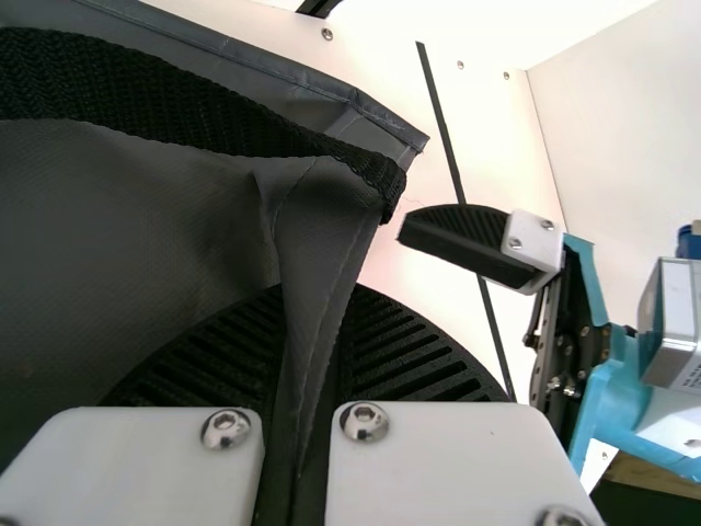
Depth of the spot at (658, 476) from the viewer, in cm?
Roughly 201.0 centimetres from the viewpoint.

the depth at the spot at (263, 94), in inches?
12.3 inches, roughly.

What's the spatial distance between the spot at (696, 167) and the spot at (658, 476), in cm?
Best guess: 207.9 centimetres.

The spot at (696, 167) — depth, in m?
Approximately 0.595 metres.

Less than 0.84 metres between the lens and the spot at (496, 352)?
Yep

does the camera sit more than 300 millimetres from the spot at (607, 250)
Yep

